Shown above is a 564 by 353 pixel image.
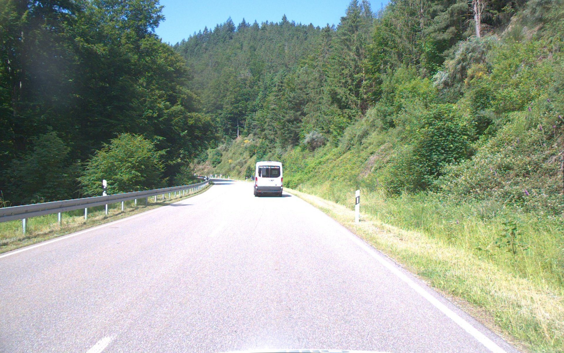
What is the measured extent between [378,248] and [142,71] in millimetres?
59518

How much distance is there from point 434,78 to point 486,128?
21.8m

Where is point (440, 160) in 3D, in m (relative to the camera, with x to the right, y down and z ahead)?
(6.58, -0.53, 20.28)

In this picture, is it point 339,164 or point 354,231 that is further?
point 339,164

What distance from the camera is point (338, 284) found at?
22.3 ft

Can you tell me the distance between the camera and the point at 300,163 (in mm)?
69522

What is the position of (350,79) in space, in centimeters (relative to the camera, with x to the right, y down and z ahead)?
(902, -1256, 6683)

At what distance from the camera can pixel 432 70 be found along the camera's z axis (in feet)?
148

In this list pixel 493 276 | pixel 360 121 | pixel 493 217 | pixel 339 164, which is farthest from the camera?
pixel 360 121

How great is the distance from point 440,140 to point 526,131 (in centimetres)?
438

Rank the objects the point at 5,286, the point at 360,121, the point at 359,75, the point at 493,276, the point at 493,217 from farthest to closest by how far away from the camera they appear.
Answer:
the point at 359,75
the point at 360,121
the point at 493,217
the point at 493,276
the point at 5,286

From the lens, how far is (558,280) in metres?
6.93

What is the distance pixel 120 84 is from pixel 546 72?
46480 mm

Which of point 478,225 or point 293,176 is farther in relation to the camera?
point 293,176

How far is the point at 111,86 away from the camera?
5644cm

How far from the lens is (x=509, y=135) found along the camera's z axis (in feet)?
61.4

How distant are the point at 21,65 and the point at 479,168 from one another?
4413 cm

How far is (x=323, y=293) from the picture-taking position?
6.24m

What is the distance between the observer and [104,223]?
601 inches

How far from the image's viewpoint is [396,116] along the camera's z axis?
38.6 metres

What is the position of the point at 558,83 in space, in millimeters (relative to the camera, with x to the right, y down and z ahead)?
(9731, -3081, 16956)

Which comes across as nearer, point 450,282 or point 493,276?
point 450,282

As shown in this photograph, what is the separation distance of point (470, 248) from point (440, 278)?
348cm
